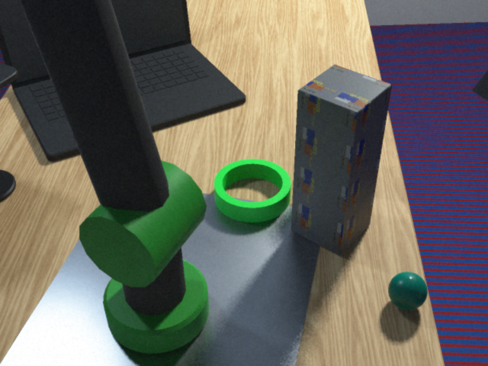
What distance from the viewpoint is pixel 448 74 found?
9.514 feet

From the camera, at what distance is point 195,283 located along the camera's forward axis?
63.9 centimetres

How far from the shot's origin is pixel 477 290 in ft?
6.21

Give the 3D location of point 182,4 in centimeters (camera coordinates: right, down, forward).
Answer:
(-10.5, -30.3, 106.2)

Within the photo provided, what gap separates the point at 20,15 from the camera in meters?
0.94

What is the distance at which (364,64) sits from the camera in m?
1.06

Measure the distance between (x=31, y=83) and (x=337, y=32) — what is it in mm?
550

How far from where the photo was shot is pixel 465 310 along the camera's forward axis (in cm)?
183.4

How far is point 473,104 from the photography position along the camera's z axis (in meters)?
2.69

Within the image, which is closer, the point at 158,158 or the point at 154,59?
the point at 158,158

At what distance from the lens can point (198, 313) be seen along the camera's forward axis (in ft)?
2.01

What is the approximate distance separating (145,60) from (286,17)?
31.3cm

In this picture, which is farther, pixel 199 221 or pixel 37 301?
pixel 37 301

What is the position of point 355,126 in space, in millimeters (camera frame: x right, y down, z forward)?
(107, -55, 600)

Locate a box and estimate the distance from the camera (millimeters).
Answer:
[337, 155], 636 millimeters

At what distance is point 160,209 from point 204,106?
0.43 meters

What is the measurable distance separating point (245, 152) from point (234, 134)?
0.05 m

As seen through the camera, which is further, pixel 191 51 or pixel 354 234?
pixel 191 51
